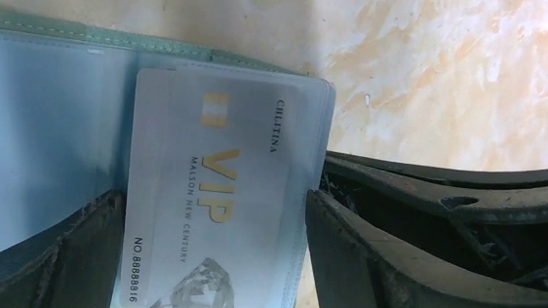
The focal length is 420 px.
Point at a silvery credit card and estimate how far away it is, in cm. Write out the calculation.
Pixel: (215, 245)
Edges: (128, 189), (302, 204)
Size in pixels = √((302 - 128)² + (204 - 189)²) = 175 px
Physical size ≈ 6.0 cm
Distance = focal length · physical size / size in pixels = 420 · 6.0 / 175 = 14.4 cm
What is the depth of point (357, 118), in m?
0.204
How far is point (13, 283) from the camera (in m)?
0.070
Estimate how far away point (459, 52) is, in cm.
22.9
